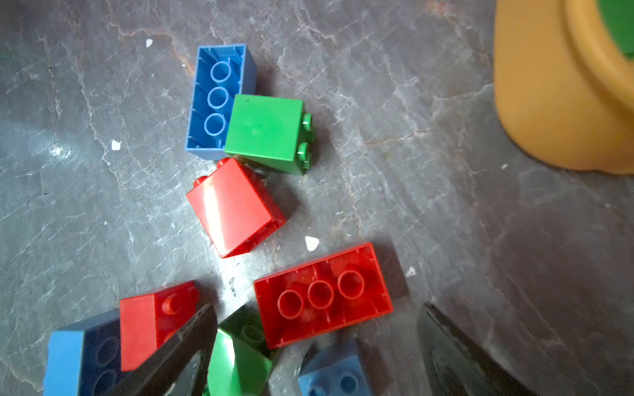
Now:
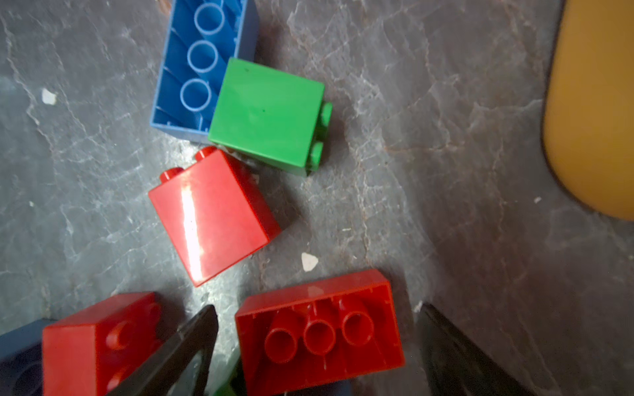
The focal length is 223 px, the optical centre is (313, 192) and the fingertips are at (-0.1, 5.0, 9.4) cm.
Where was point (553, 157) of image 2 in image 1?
[510, 128]
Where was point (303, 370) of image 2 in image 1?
[310, 324]
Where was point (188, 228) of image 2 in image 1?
[213, 214]
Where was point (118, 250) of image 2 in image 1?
[166, 250]
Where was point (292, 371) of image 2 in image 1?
[302, 325]
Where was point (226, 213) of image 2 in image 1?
[240, 202]
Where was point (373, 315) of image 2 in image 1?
[362, 272]
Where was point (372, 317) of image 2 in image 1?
[362, 274]
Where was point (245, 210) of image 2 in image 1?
[254, 199]
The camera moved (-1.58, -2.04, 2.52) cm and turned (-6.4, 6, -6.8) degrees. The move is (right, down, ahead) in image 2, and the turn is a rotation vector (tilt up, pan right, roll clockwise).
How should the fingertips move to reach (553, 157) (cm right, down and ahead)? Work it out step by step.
In image 1: (510, 128)
Lens distortion: small
With the camera's turn undone = (510, 128) rotated by (6.4, -6, 6.8) degrees = (484, 128)
Shift in x = 484 - 553 = -69 px
Pixels from centre = 484 - 313 = 171 px
Depth = (focal length · move right - pixels from centre · move ahead) / shift = (223 · (-1.58) - 171 · 2.52) / (-69) = (-352.34 - 430.92) / (-69) = -783.26 / (-69) = 11.4 cm
Right of the camera ≈ 12.3 cm
Down from the camera ≈ -1.6 cm
Offset = (right, down, depth) - fingertips = (12.3, -1.6, 11.4) - (-0.1, 5.0, 9.4) = (12.4, -6.6, 2.0) cm
Would closing now pinch that exact spot? no
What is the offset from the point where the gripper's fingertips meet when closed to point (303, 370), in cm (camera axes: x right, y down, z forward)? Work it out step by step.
In image 1: (310, 324)
Lens distortion: small
With the camera's turn undone = (310, 324) rotated by (6.4, -6, 6.8) degrees = (274, 291)
Shift in y = 291 - 370 = -79 px
Pixels from centre = 291 - 192 = 99 px
Depth = (focal length · move down - pixels from centre · move ahead) / shift = (223 · (-2.04) - 99 · 2.52) / (-79) = (-454.92 - 249.48) / (-79) = -704.4 / (-79) = 8.9 cm
Right of the camera ≈ -0.4 cm
Down from the camera ≈ 6.7 cm
Offset = (right, down, depth) - fingertips = (-0.4, 6.7, 8.9) - (-0.1, 5.0, 9.4) = (-0.3, 1.7, -0.5) cm
Would closing now pinch that exact spot? maybe
